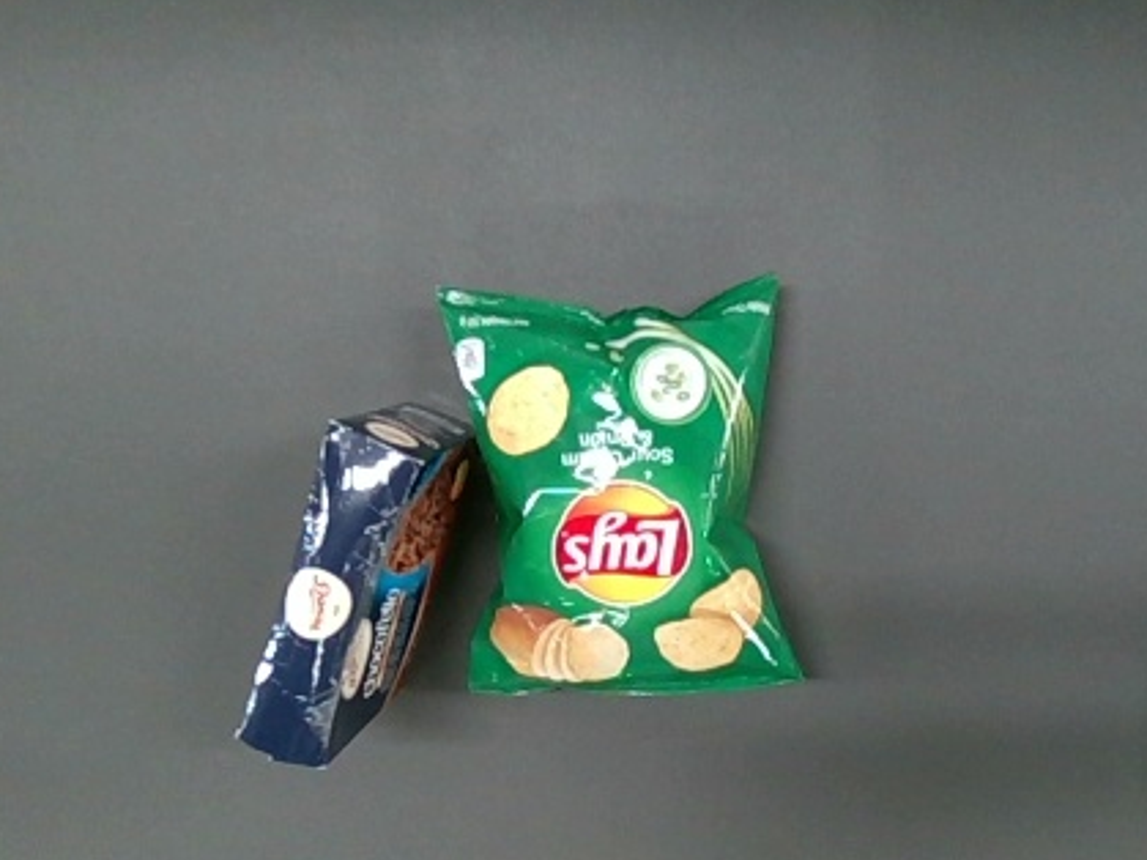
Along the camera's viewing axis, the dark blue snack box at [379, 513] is 0.440 m out.
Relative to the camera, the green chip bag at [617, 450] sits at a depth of 0.483 m.
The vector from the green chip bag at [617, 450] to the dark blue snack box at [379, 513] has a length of 0.110 m.
